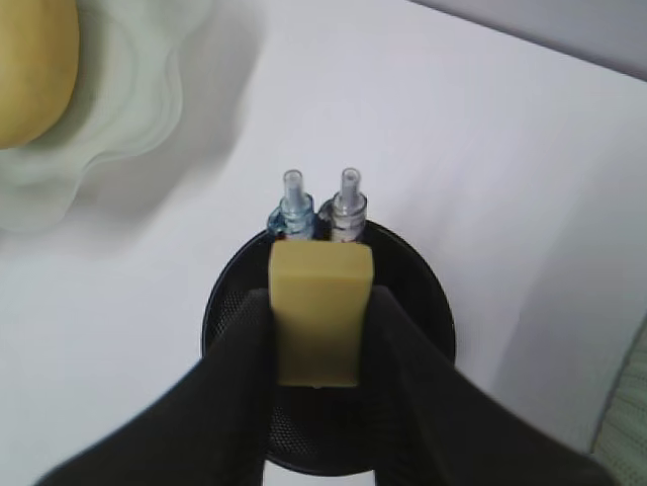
what's the gap in depth from the spot at [396, 446] to the yellow eraser near [318, 267] Answer: The difference in camera distance, the yellow eraser near [318, 267] minus the spot at [396, 446], is 2.7cm.
what's the real distance the yellow eraser near [318, 267] to the spot at [44, 246] Answer: Measured in 3D, the distance from the yellow eraser near [318, 267] to the spot at [44, 246] is 22.8cm.
State how much farther from the camera the spot at [44, 246] is than the spot at [551, 301]. Answer: The depth offset of the spot at [44, 246] relative to the spot at [551, 301] is 4.3cm.
